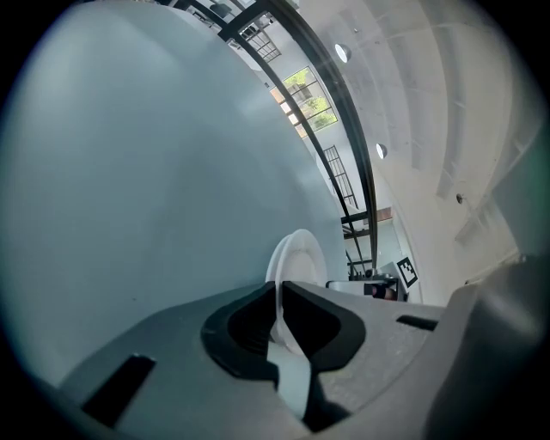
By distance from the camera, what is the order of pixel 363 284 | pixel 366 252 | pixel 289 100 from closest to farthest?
pixel 363 284, pixel 289 100, pixel 366 252

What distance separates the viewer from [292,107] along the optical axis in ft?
1.62

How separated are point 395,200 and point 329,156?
14.636 feet

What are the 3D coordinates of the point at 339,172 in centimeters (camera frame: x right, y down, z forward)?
(308.2, -226.8, 580.9)

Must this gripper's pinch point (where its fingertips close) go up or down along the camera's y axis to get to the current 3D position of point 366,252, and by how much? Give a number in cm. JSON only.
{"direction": "down", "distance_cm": 144.4}

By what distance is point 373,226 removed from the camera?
1044mm

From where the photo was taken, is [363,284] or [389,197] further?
[389,197]

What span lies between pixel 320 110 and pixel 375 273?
8351 mm

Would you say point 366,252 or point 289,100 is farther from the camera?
point 366,252

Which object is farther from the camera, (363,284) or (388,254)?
(388,254)

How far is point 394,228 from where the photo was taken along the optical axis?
14.752ft

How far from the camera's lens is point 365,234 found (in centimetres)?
377.9

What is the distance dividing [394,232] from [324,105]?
7.18 metres

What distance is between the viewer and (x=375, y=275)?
0.21 meters

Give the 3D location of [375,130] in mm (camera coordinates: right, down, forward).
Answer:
(4445, -3974, 4312)

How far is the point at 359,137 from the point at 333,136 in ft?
26.47

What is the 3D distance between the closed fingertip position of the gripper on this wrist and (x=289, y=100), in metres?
0.69

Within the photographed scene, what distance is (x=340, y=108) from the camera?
43.8 cm

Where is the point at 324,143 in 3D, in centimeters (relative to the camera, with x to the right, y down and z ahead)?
(289.3, -460.3, 701.5)

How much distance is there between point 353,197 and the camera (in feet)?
15.47

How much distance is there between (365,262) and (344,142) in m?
7.55

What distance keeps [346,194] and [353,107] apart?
17.506 feet

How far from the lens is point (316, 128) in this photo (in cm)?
653.7

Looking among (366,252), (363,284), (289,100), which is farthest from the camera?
(366,252)

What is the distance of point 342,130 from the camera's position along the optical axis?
6151 mm

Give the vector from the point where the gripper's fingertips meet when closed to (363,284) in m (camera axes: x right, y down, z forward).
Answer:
(0.133, 0.053, 0.064)
